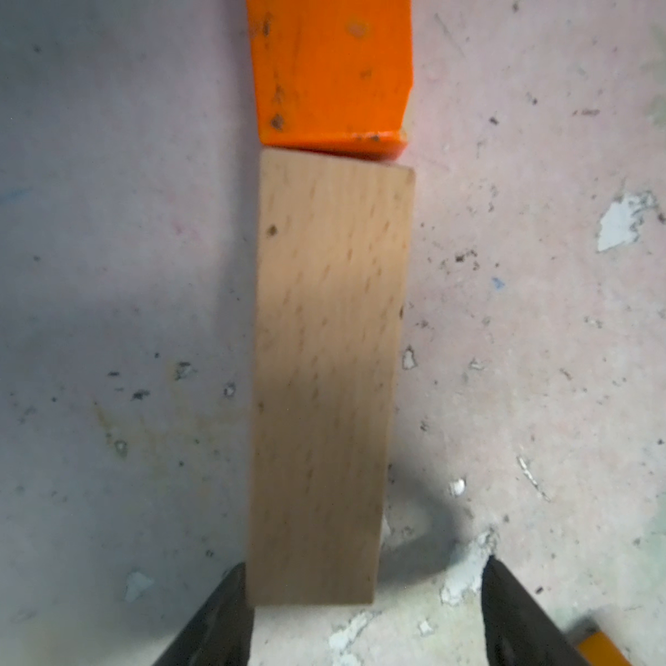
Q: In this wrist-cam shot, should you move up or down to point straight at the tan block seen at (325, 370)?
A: Up in the wrist-cam view.
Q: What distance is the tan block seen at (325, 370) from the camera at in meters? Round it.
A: Approximately 0.07 metres.
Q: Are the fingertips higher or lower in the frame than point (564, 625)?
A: In the frame, the fingertips appear higher than point (564, 625).
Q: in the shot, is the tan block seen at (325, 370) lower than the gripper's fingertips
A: No.
